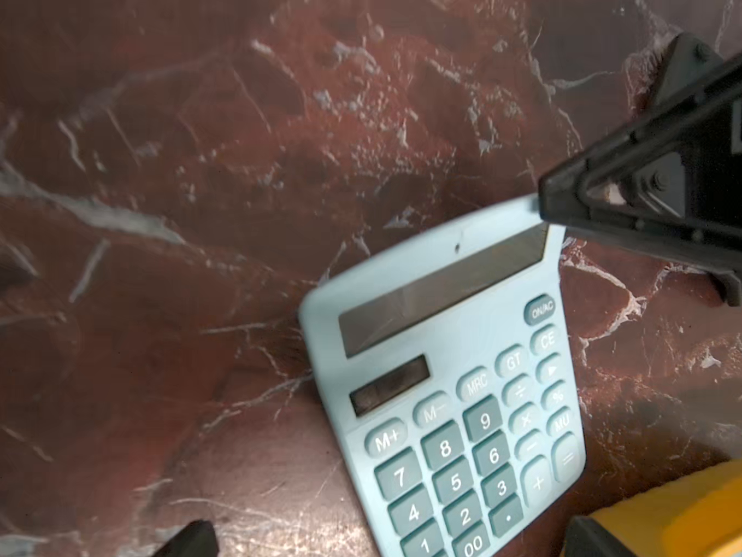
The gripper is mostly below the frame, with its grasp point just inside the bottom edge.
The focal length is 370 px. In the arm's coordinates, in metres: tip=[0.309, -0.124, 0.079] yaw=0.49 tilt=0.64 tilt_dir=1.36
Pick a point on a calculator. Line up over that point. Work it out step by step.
Calculator: at (436, 343)
Going straight down, the gripper lands at: (323, 457)
Gap right in the picture ~ 0.036 m
Gap up in the picture ~ 0.046 m
Picture right, in the arm's axes = (cos(yaw), sin(yaw)) = (cos(0.49), sin(0.49)) = (0.882, 0.471)
Picture up, in the arm's axes = (-sin(yaw), cos(yaw)) = (-0.471, 0.882)
Move = gap right * picture right + gap up * picture up = 0.036 * (0.882, 0.471) + 0.046 * (-0.471, 0.882) = (0.010, 0.058) m
New position = tip + move = (0.309, -0.124) + (0.010, 0.058) = (0.319, -0.066) m
Distance to move = sqrt(0.010**2 + 0.058**2) = 0.059 m
Lined up before the move (within 0.02 m)? 0.059 >= 0.02, so no
